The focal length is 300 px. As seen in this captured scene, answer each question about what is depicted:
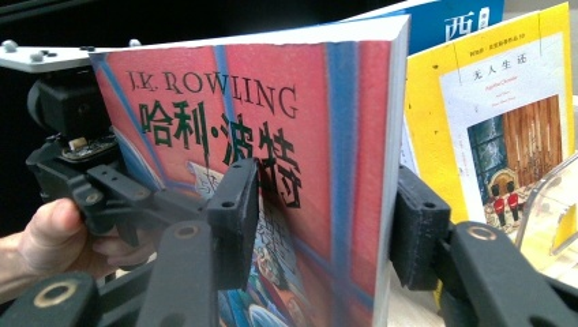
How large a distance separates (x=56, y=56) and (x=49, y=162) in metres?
0.063

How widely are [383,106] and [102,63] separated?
0.164 meters

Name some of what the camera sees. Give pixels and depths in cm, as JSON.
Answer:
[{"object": "yellow book", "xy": [421, 123], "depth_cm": 22.0}, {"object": "blue book", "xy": [462, 21], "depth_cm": 25.8}, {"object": "red book cover", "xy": [273, 136], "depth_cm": 8.8}]

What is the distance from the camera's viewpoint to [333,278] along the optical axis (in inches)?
3.63

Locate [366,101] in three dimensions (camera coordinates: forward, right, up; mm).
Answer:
(63, 17, 13)

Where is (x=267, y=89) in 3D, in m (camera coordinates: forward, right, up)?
(0.082, -0.005, 0.021)

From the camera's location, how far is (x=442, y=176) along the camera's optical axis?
233 millimetres

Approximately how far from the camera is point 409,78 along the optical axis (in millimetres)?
212

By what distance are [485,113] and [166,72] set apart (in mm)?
235

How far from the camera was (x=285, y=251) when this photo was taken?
0.351 ft

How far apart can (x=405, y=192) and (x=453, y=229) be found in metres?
0.015

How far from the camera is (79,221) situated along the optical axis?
0.162 metres

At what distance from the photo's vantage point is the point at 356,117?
66mm

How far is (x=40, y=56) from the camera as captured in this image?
0.167 m

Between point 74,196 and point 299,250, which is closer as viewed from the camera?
point 299,250

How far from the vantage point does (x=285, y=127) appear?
83 mm

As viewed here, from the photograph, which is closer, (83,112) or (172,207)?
(172,207)

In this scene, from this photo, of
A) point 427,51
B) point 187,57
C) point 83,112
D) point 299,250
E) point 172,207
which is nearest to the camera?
point 299,250
